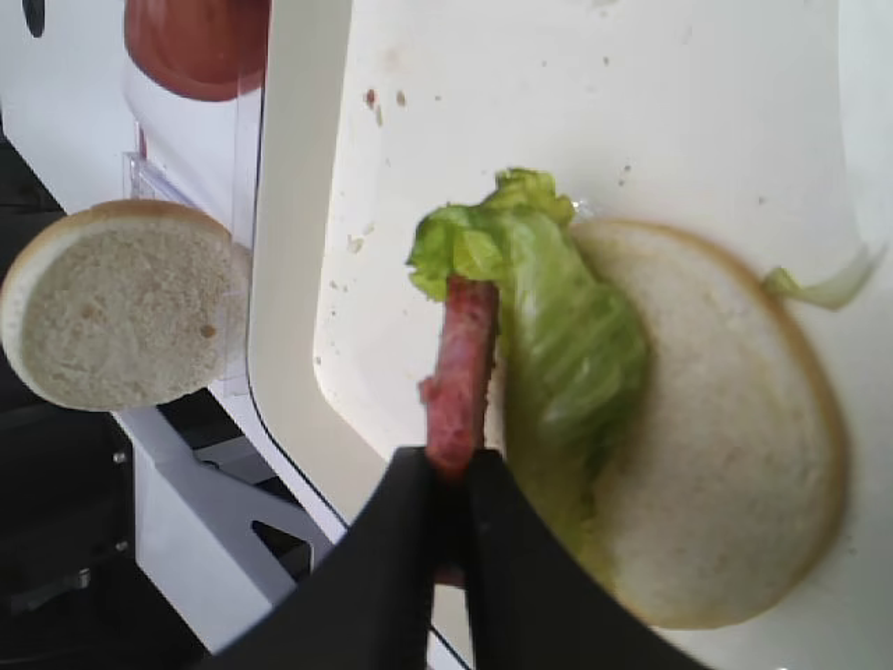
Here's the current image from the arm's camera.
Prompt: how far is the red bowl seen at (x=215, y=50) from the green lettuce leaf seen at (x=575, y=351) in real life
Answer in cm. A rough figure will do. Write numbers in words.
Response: Sixteen centimetres.

